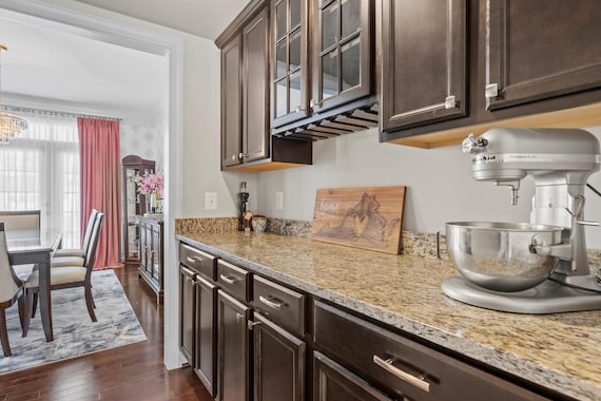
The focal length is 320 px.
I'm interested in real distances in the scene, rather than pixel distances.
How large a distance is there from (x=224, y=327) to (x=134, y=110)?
4688 mm

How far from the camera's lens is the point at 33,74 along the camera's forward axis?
3622mm

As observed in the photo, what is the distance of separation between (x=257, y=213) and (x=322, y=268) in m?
1.53

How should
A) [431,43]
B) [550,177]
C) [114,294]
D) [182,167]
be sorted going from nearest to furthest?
[550,177], [431,43], [182,167], [114,294]

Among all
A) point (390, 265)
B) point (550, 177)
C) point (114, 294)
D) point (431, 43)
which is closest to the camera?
point (550, 177)

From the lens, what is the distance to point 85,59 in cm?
325

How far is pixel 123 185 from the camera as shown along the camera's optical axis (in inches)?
211

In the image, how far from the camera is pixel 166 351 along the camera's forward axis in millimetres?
2231

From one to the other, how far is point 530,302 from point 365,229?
2.95ft

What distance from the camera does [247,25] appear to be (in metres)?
2.08

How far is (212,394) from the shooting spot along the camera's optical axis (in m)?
1.66

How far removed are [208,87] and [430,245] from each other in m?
1.96

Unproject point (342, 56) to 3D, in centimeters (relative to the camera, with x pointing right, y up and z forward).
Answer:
(17, 59, 134)

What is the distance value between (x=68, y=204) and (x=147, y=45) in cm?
401

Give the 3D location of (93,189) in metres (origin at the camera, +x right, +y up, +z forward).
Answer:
(-3.42, 0.18, 5.14)

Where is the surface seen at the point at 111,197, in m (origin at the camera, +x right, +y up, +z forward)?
(-3.23, 0.04, 5.33)

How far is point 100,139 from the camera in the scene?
5.23 m

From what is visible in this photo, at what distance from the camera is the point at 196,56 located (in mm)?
2391

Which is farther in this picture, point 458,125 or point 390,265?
point 390,265

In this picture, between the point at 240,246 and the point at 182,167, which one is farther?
the point at 182,167

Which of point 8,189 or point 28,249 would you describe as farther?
point 8,189

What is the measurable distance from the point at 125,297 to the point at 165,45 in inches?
114

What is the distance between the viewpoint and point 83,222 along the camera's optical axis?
16.5 feet
